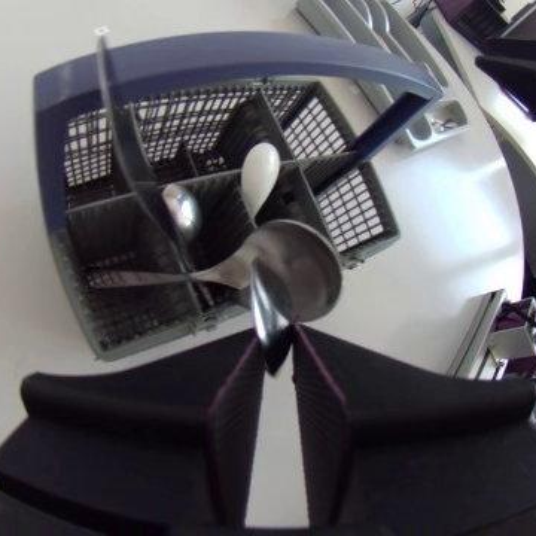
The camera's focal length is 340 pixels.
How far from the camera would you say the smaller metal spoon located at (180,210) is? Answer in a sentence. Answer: It's about 0.178 m away.
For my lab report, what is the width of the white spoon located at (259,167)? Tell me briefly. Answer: Around 0.021 m across.
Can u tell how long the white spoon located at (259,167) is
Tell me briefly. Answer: About 0.037 m, I think.
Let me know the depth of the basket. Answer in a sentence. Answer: It's roughly 0.241 m from the lens.
